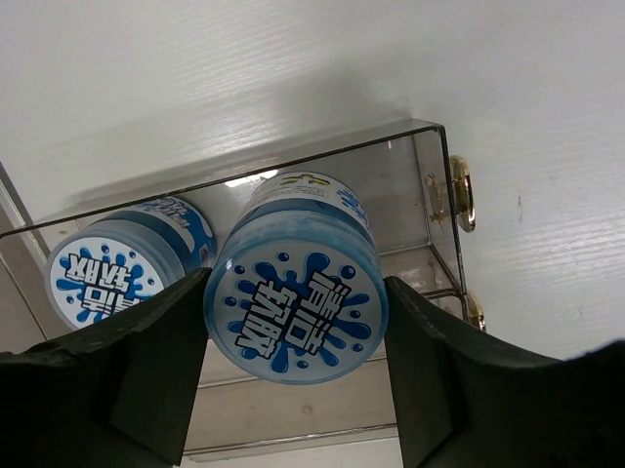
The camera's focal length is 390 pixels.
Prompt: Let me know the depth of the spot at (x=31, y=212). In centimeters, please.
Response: 25.1cm.

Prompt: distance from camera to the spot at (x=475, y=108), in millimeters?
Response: 210mm.

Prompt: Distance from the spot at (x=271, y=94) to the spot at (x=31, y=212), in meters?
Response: 0.179m.

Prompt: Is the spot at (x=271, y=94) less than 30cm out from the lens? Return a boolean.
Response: True

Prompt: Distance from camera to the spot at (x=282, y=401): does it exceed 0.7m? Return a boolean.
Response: False

